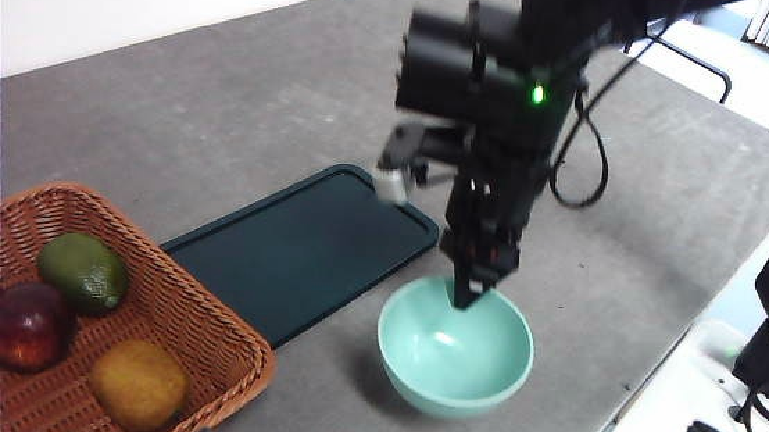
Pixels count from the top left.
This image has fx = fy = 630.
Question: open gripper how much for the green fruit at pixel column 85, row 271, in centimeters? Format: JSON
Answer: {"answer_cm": 4.9}

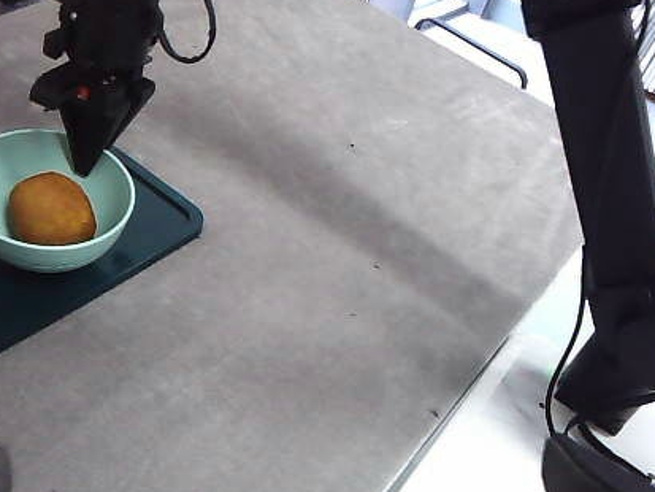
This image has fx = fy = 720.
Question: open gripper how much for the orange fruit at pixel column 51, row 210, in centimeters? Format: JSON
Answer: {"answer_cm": 6.0}

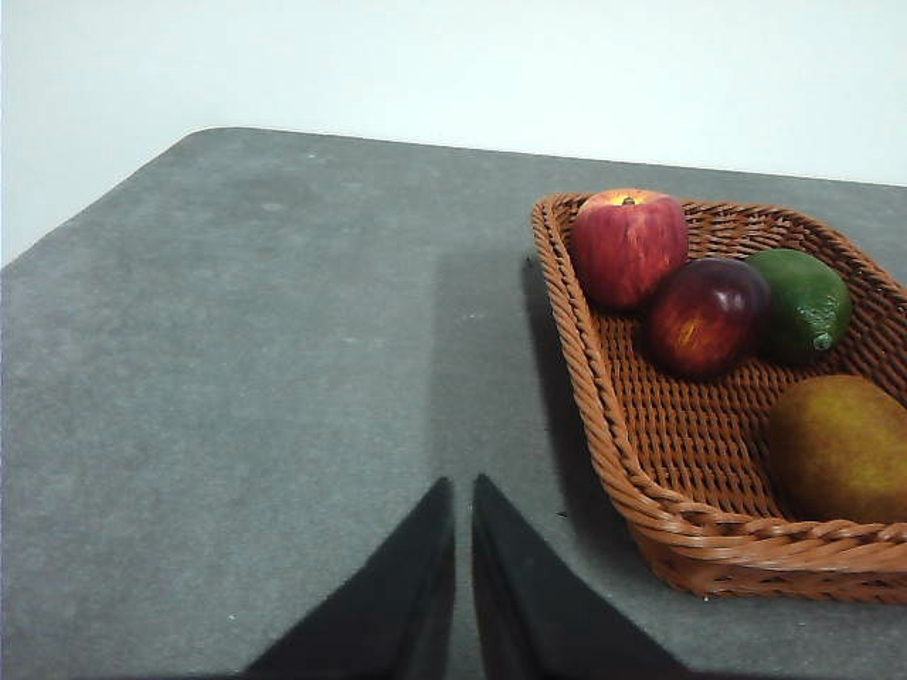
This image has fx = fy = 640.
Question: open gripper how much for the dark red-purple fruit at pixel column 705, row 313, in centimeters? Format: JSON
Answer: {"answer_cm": 6.7}

